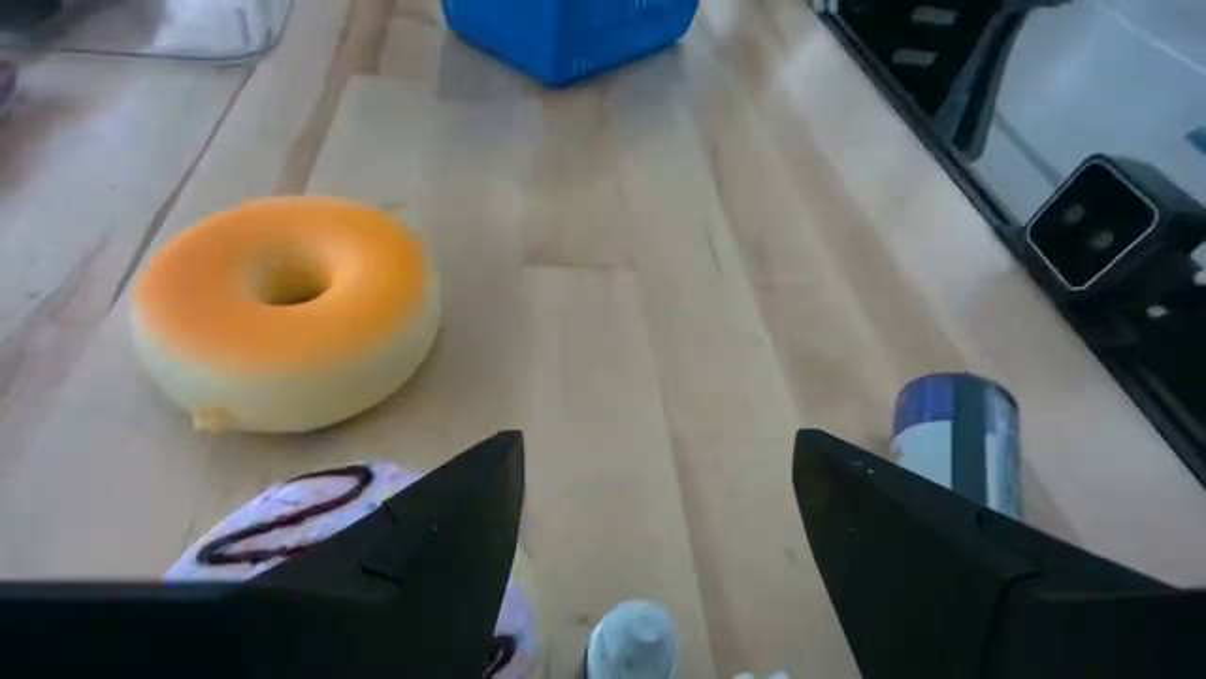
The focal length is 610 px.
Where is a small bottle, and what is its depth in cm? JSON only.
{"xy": [634, 642], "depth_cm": 10.6}
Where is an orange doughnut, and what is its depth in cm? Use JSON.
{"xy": [287, 308], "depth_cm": 16.5}
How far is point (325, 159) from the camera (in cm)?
25.8
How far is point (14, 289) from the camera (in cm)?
18.9
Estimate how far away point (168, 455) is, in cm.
16.2
